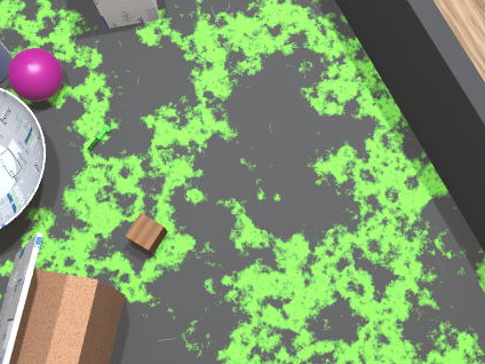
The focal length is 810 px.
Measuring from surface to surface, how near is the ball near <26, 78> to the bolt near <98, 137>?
6 centimeters
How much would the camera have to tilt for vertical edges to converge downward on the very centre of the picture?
15 degrees
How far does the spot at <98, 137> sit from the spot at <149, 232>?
13 centimeters
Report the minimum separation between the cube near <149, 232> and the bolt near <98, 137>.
9 centimeters
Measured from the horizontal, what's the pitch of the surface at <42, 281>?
0 degrees
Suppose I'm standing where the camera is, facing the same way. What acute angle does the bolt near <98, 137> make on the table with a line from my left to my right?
53 degrees
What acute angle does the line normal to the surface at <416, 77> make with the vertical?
90 degrees
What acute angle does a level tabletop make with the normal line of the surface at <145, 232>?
90 degrees
